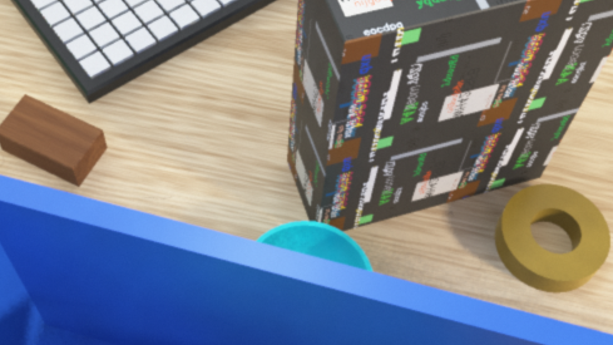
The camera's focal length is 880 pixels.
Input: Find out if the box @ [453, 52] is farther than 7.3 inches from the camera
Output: Yes
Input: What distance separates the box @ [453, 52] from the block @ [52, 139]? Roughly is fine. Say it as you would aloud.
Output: Eleven inches
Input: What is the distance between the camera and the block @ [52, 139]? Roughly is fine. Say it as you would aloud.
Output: Twenty-three inches
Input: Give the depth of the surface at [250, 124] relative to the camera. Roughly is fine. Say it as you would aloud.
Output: Twenty-four inches
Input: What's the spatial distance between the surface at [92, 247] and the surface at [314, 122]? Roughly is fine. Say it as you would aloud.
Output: Six inches
